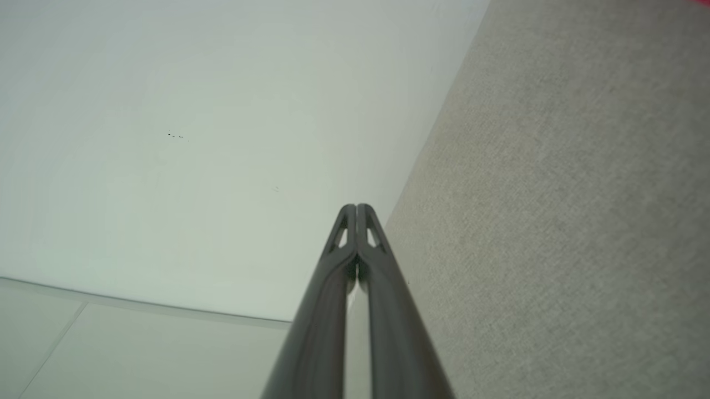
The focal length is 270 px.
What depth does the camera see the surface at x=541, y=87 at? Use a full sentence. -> The distance between the lens and the surface at x=541, y=87 is 19.8 cm.
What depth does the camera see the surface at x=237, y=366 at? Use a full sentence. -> The distance between the lens and the surface at x=237, y=366 is 95.9 cm.
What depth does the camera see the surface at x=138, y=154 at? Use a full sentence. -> The distance between the lens and the surface at x=138, y=154 is 68.2 cm.
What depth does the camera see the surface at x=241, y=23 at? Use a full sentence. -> The distance between the lens and the surface at x=241, y=23 is 51.0 cm.
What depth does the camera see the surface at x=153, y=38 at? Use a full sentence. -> The distance between the lens and the surface at x=153, y=38 is 53.0 cm.
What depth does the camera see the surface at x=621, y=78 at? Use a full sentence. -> The distance between the lens and the surface at x=621, y=78 is 14.2 cm.
